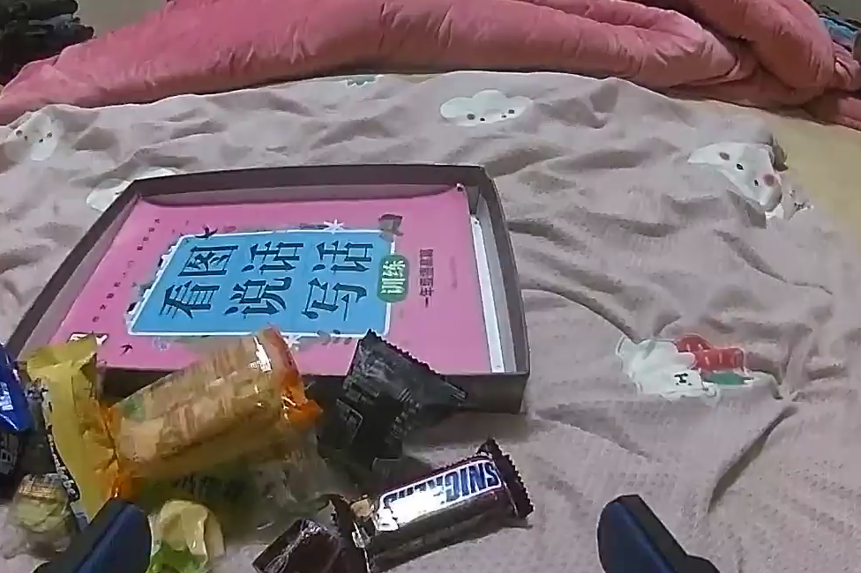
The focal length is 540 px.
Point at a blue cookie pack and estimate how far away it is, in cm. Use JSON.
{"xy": [1, 413], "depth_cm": 21.5}
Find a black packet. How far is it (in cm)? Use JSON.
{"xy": [385, 408], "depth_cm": 22.4}
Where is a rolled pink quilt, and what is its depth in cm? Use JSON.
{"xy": [473, 20], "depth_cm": 70.6}
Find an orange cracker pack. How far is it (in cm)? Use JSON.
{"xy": [208, 408], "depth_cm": 21.0}
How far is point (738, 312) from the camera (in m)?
0.30
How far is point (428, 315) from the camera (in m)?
0.32
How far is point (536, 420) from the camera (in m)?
0.26
